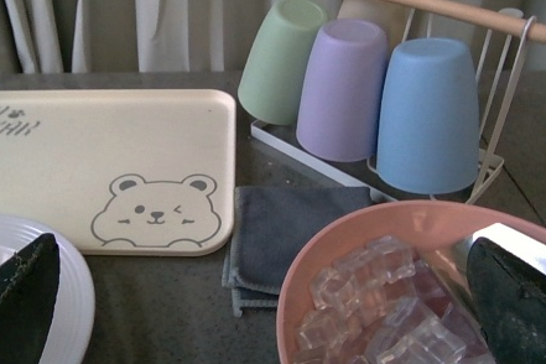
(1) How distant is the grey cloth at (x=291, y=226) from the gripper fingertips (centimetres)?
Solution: 32.2
